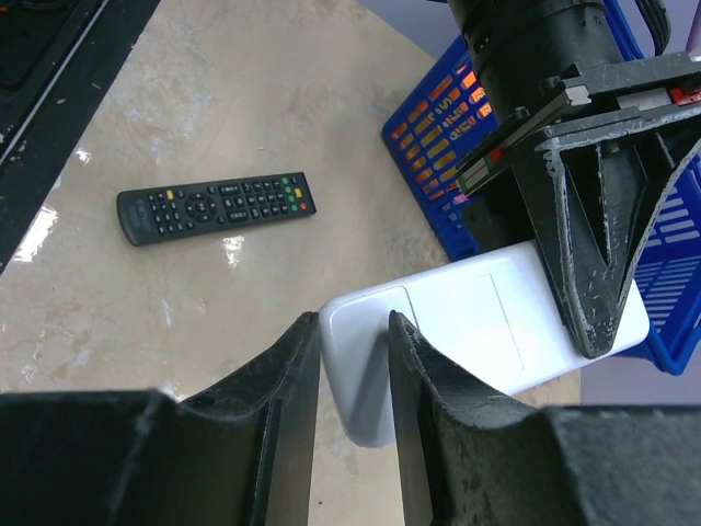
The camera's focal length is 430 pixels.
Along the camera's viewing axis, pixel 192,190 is 37.9 cm out.
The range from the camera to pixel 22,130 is 34.3 cm.
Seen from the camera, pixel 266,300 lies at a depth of 41.5 cm.
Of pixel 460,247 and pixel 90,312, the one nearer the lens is pixel 90,312.
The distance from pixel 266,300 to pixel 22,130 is 24.2 cm.
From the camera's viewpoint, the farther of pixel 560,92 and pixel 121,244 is pixel 121,244.
